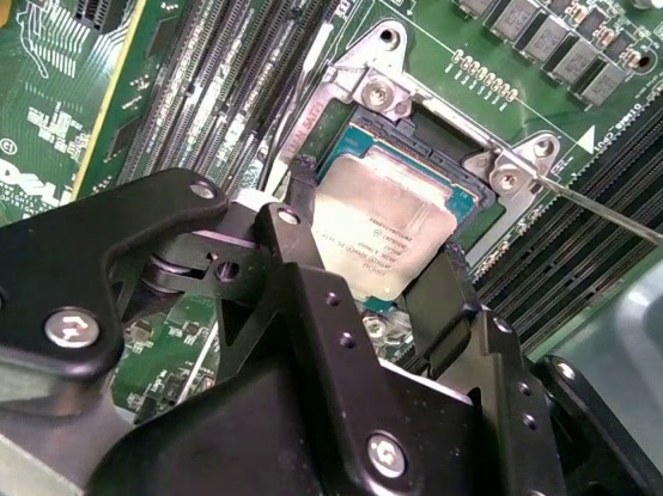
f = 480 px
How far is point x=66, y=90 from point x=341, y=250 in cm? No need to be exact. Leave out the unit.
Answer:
9
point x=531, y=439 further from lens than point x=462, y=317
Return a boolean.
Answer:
False
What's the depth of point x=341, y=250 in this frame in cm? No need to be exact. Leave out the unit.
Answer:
15
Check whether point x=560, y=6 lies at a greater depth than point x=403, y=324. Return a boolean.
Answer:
False
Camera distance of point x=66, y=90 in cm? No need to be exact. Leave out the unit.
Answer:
14
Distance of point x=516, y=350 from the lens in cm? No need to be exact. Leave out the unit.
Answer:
11
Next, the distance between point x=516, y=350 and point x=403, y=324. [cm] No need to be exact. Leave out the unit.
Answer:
7
